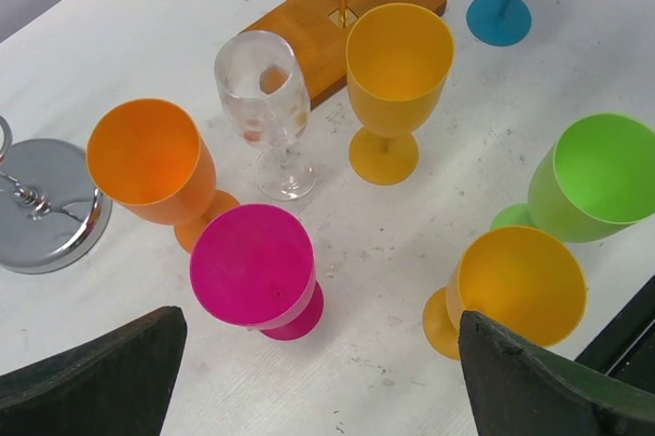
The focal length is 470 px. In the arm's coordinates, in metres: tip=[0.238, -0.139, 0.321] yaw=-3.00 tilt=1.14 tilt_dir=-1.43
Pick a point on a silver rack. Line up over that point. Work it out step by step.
Silver rack: at (31, 243)
Where the gripper would land: (336, 365)
Gap right in the image ≈ -0.309 m
Gap up in the image ≈ 0.118 m
Image right, in the arm's axes = (cos(yaw), sin(yaw)) = (cos(-3.00), sin(-3.00)) = (-0.990, -0.141)
Image up, in the arm's axes = (-sin(yaw), cos(yaw)) = (0.141, -0.990)
Move = gap right × image right + gap up × image up = -0.309 × (-0.990, -0.141) + 0.118 × (0.141, -0.990) = (0.323, -0.073) m
New position = tip + move = (0.238, -0.139) + (0.323, -0.073) = (0.561, -0.212) m
Distance to move = √(0.323² + (-0.073)²) = 0.331 m
Lined up before the move (within 0.02 m)? 0.331 ≥ 0.02, so no
